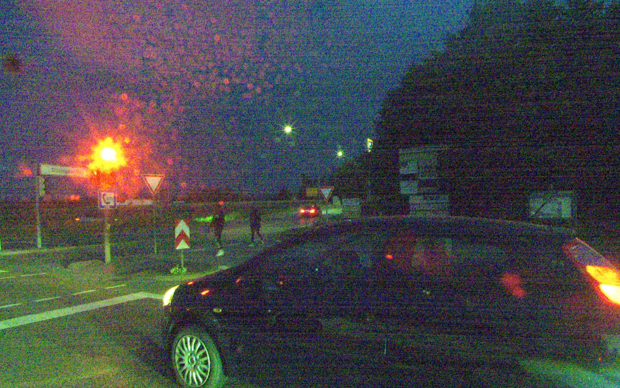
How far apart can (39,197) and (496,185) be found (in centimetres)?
2424

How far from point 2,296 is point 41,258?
25.1 feet

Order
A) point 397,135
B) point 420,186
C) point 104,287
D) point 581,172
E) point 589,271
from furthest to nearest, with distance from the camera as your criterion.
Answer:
point 397,135, point 420,186, point 581,172, point 104,287, point 589,271

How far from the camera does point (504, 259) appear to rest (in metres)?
2.15

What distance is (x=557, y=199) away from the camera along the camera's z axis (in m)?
19.4

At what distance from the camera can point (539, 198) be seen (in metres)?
19.7

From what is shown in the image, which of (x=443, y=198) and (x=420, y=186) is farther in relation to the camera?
(x=420, y=186)

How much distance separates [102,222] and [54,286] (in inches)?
1158

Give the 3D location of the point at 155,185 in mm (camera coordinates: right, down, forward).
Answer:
(-5651, -278, 13513)

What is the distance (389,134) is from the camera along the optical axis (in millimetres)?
26665

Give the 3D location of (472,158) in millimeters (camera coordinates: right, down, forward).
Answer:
(8670, -1807, 20433)

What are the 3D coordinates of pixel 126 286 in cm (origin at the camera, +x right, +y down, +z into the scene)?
(-405, 195, 800)

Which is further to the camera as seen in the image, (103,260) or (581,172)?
(581,172)

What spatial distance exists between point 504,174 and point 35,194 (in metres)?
21.8

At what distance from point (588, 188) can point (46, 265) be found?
23368 millimetres

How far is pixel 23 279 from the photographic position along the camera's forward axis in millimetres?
8901

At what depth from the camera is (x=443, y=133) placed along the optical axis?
82.8 ft

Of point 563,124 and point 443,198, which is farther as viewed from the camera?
point 443,198

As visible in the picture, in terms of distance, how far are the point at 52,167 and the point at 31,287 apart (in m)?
11.6

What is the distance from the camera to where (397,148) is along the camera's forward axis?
28736mm

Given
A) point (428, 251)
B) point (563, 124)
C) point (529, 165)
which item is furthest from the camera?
point (563, 124)

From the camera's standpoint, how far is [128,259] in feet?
40.1

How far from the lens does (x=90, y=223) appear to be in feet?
109
